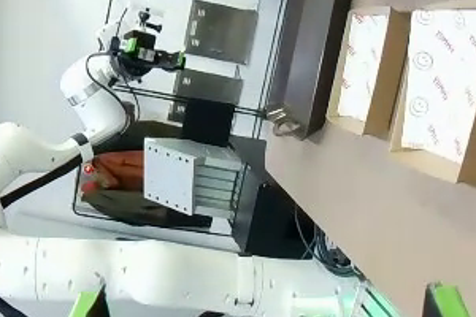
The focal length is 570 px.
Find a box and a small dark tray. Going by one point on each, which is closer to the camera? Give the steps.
Box: at (465, 40), depth: about 46.1 cm
Small dark tray: at (300, 35), depth: about 102.1 cm
Compare the depths: 46.1 < 102.1
Closer: box
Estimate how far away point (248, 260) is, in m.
0.997
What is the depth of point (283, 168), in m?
1.008
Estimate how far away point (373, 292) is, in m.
0.883
